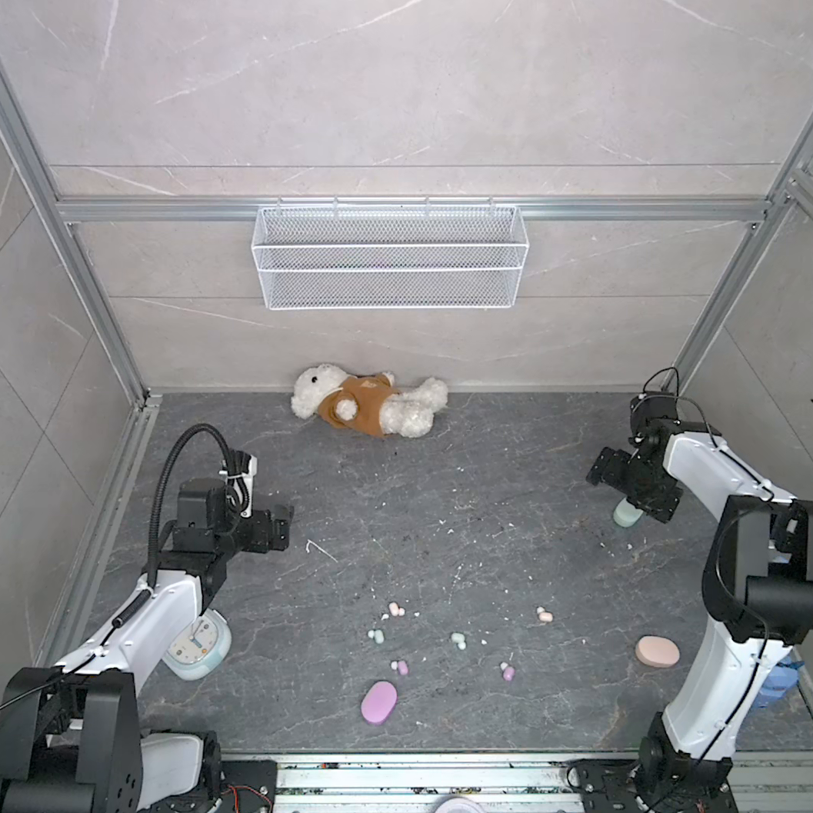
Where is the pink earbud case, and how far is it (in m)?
(651, 650), 0.856 m
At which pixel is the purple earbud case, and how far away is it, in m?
(380, 700), 0.808 m
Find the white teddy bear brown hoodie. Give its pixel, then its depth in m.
(371, 401), 1.092 m
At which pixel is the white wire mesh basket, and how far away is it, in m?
(331, 264), 0.958 m
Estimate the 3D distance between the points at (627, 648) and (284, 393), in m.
0.811
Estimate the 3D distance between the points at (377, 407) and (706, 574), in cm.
64.0
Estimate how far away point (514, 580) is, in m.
0.953
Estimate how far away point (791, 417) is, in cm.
94.7
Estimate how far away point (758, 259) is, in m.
1.002
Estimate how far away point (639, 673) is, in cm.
85.6
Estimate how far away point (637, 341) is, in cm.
117.9
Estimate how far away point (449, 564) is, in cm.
97.1
